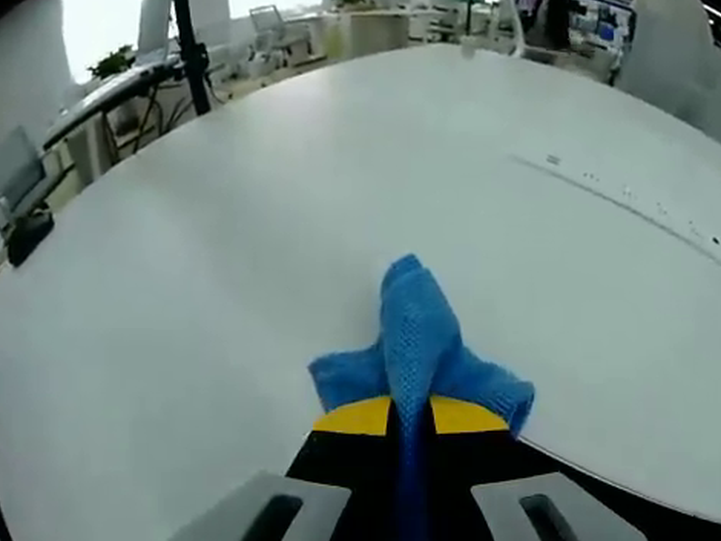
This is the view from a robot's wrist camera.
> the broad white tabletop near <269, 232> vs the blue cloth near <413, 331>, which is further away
The broad white tabletop
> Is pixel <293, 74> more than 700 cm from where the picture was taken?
No
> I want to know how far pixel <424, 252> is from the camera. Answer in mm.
197 mm
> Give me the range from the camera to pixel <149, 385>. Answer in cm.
14.7 cm
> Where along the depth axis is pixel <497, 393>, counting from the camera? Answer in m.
0.105 m
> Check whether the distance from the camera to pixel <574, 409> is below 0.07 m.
No
